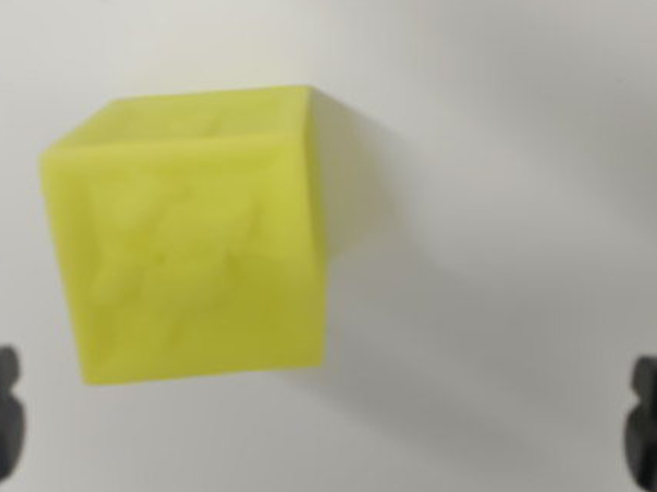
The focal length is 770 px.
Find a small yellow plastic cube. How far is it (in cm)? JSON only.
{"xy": [183, 200], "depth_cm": 16.4}
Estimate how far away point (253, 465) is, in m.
0.24
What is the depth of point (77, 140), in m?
0.17
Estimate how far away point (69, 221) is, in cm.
16.5
